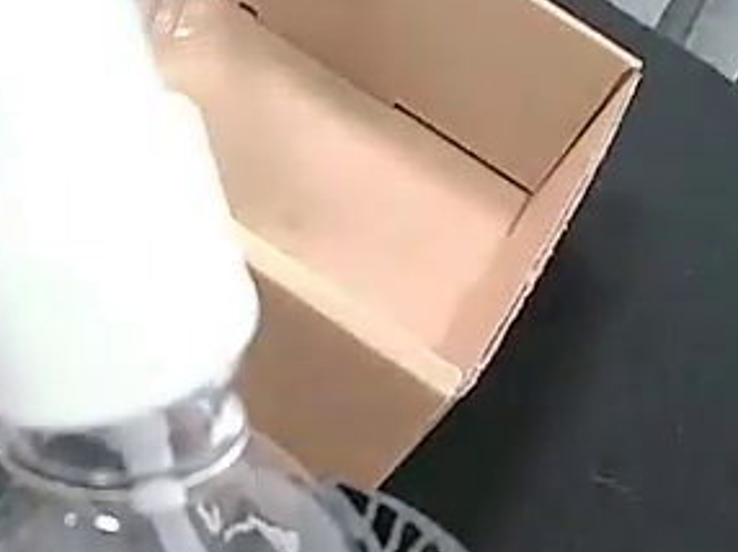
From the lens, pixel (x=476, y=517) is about 259 mm away.
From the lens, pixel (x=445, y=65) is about 330 mm away.
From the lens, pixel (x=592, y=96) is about 323 mm away.
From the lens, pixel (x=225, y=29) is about 333 mm away.
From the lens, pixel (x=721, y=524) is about 287 mm away.
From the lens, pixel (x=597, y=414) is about 293 mm away.
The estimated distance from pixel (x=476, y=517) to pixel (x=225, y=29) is 156 mm.
